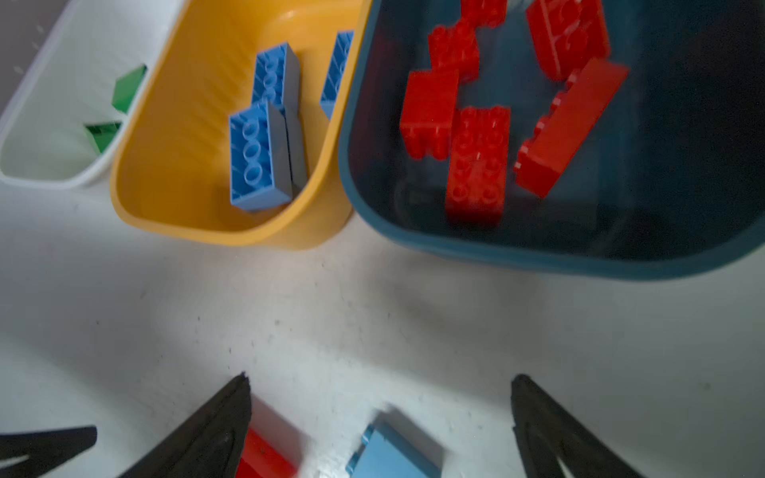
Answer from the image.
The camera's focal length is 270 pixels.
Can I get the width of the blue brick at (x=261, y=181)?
37 mm.
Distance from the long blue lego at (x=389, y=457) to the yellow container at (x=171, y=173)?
237 mm.
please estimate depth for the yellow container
209 mm.
